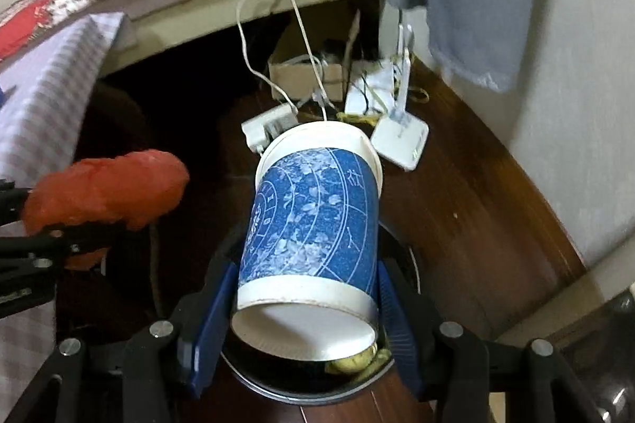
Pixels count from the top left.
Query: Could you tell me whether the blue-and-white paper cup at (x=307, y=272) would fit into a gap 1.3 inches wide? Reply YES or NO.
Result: NO
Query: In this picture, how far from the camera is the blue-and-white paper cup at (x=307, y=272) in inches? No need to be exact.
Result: The blue-and-white paper cup at (x=307, y=272) sits about 4 inches away.
